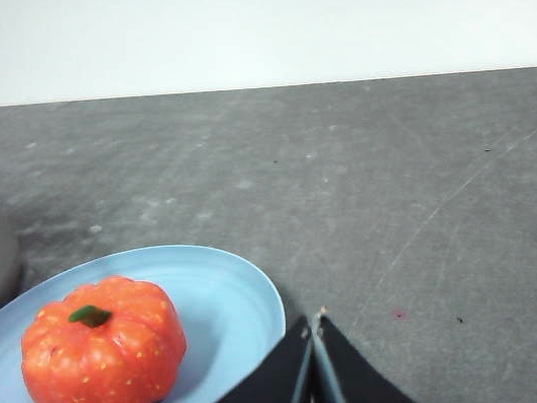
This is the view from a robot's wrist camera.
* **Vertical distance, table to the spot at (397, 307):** 0 mm.
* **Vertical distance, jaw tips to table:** 117 mm.
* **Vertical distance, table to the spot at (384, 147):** 0 mm.
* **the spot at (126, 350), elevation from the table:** 51 mm.
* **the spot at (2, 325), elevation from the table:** 21 mm.
